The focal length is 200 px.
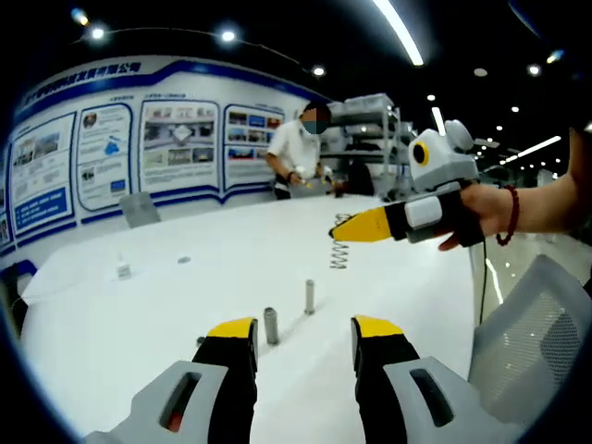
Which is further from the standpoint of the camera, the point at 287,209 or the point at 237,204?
the point at 237,204

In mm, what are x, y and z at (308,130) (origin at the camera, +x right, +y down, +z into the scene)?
(69, -777, 1459)

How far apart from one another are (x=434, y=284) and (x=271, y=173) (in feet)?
8.661

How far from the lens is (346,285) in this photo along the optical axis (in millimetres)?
358

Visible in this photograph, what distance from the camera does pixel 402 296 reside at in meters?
0.308

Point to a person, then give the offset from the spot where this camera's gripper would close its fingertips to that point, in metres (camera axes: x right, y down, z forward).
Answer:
(296,157), offset (-0.033, -0.624, 1.427)

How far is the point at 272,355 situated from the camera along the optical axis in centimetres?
20.2

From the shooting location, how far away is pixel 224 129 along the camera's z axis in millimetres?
2039

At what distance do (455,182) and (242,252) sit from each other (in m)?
0.491

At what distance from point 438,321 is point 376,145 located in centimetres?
239.4

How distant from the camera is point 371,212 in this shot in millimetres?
152

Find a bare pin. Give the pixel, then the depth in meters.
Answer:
(309, 295), 0.273 meters

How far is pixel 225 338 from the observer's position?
0.260 feet

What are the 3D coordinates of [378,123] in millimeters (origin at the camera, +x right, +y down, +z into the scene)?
(1139, -1491, 2391)

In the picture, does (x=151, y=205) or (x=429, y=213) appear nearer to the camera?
(x=429, y=213)

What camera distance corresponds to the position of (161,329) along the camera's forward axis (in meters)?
0.210

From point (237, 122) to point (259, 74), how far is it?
0.877 meters

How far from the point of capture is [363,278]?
380 millimetres

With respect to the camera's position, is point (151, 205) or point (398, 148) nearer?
point (151, 205)
